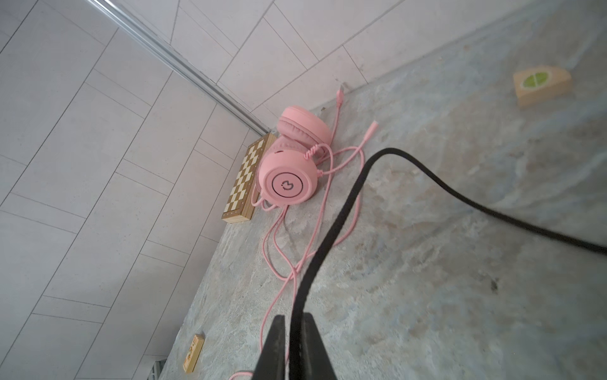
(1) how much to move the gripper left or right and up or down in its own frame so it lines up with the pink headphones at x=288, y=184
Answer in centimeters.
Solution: Left 0.3 centimeters, then down 4.3 centimeters.
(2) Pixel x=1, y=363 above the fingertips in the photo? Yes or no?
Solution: No.
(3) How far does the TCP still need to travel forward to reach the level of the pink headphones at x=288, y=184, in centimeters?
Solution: 26.6 centimeters.
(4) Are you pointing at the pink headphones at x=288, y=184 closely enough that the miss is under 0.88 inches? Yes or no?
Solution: No.
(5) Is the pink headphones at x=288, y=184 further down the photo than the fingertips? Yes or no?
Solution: No.
